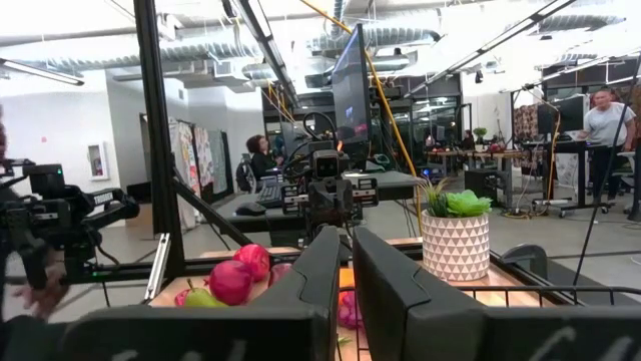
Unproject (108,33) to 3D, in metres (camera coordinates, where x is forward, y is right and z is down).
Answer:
(4.171, -2.720, -1.936)

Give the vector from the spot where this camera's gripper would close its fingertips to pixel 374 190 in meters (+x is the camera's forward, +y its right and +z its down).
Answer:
(0.530, 0.100, -0.004)

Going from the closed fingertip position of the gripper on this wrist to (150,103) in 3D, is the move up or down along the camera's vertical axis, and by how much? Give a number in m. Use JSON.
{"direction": "up", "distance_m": 0.194}

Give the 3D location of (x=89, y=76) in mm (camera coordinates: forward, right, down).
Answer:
(4956, -3526, -1634)

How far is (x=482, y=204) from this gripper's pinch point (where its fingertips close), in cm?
60.7

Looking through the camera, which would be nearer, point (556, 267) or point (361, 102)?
point (361, 102)

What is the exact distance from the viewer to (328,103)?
573.2 cm

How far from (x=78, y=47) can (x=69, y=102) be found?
0.993 m

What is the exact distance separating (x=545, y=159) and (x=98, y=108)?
6548 millimetres

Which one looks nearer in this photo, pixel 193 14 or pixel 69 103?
pixel 193 14

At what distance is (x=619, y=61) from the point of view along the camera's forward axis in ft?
15.363

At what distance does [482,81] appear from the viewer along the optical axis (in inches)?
216.69

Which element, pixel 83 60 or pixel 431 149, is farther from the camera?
pixel 431 149

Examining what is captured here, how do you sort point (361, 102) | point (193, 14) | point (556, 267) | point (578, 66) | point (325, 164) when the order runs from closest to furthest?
point (325, 164)
point (361, 102)
point (556, 267)
point (193, 14)
point (578, 66)

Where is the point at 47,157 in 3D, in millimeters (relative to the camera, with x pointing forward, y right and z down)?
(4938, -4163, -379)

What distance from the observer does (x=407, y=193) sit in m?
1.099

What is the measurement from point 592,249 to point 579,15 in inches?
135.67

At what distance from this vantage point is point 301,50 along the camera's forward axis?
15.262 ft

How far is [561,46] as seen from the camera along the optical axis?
499.7 cm

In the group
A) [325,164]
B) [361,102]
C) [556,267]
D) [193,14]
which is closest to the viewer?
[325,164]

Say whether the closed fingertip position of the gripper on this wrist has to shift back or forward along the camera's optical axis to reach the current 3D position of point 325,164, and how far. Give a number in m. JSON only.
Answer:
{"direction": "forward", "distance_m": 0.509}

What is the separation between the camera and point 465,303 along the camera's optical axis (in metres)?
0.058

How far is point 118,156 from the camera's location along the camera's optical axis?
16.929 feet

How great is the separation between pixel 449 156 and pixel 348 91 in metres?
4.913

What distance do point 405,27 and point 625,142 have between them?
310.7 centimetres

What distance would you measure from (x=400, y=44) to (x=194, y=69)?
3.373 meters

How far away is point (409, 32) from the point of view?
14.983ft
